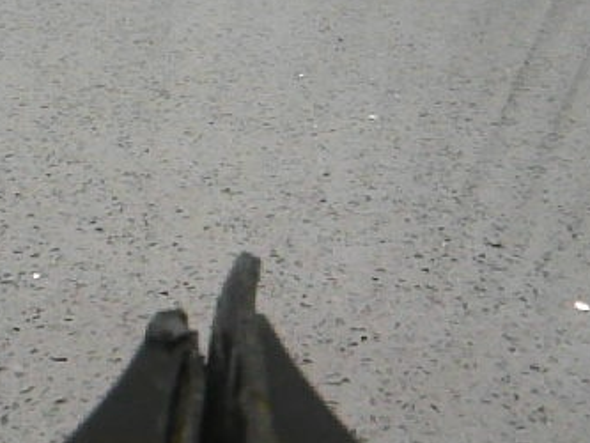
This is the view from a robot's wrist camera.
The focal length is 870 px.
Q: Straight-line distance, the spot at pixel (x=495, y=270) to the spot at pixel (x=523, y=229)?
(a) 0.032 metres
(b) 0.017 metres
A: a
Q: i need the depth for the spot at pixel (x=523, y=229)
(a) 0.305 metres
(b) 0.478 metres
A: a
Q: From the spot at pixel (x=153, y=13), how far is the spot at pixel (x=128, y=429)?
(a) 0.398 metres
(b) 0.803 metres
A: a
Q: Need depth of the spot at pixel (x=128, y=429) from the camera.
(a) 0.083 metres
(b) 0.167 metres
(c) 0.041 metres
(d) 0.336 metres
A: a
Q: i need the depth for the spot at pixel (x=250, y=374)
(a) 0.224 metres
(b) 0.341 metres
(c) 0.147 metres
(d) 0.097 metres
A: d
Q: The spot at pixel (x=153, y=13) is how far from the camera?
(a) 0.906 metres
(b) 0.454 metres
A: b
